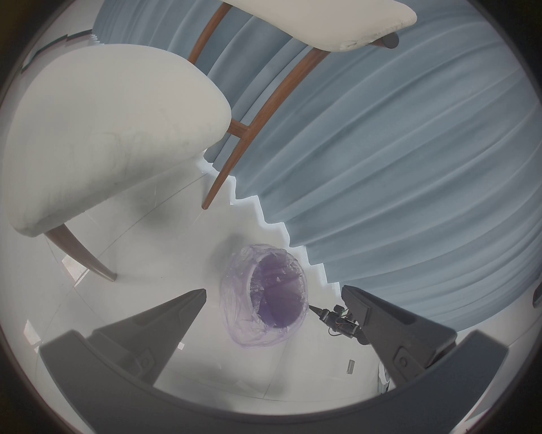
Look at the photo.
Prompt: How far into the scene is the point at (206, 179), counting from the camera? (Unit: m)
Response: 0.634

Prompt: What distance separates the point at (207, 170) from the camera? (Unit: m)
Response: 0.657

Prompt: Work out which of the point at (232, 141) and the point at (175, 295) is closer to the camera.
Response: point at (175, 295)

Prompt: What distance separates the point at (175, 295) from the point at (365, 203)? (Unit: m)
Response: 0.748

Prompt: In the actual world, the point at (207, 170) is how far from the point at (228, 235)? (Unit: m)
Response: 0.333

Prompt: Which one is farther, camera-wise: the point at (228, 235) or the point at (324, 184)?
Response: point at (228, 235)

Prompt: Say the depth of the point at (365, 203). (Unit: m)
Response: 0.505

Prompt: Measure the straight-line distance from the point at (206, 179) to the point at (324, 184). (Unit: m)
Response: 0.515

